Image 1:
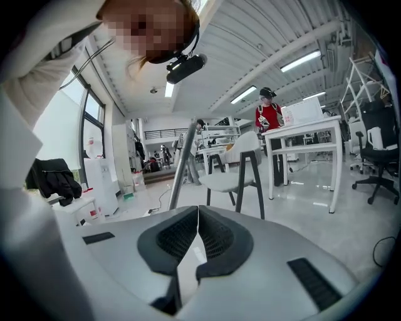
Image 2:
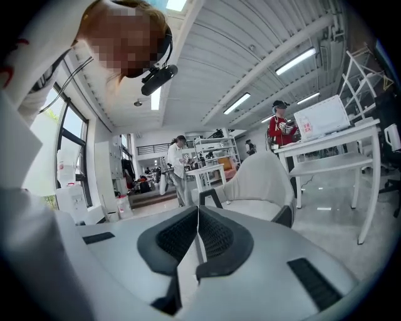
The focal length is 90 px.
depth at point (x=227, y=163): 10.9 ft.
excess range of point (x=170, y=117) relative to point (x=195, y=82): 4.5 ft.
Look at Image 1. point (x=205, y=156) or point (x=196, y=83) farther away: Point (x=196, y=83).
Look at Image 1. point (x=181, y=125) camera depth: 16.6 ft.
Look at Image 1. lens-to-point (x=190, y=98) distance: 10.6 ft.
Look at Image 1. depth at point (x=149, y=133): 15.0 ft.
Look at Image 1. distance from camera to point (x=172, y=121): 16.0 ft.
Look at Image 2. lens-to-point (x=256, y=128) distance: 15.2 ft.
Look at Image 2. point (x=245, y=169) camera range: 1.8 ft.
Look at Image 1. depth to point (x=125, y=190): 6.2 ft.
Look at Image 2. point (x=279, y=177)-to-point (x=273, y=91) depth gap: 7.4 ft.
